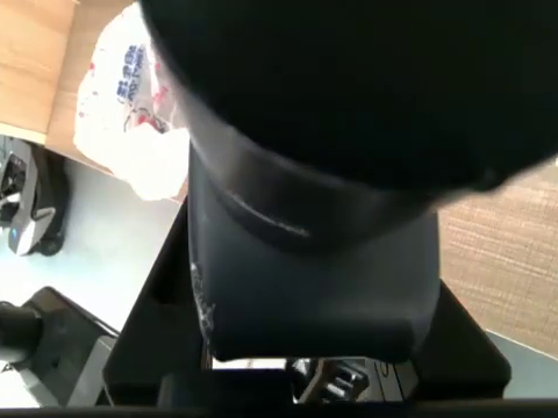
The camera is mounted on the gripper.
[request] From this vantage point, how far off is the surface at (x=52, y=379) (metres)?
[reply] About 0.483m
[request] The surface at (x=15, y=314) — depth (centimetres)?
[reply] About 50.3cm
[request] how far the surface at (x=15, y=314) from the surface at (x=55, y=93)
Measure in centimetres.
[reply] About 52.8cm
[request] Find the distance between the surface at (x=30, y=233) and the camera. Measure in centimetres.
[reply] About 192.6cm
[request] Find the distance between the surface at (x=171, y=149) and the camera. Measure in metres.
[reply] About 0.511m
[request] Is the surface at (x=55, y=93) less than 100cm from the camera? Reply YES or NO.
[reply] YES
